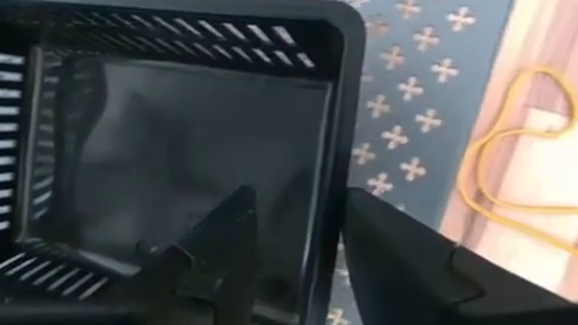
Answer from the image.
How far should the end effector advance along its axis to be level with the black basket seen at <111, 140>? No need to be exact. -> 3in.
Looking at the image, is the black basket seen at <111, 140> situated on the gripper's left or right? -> Left.
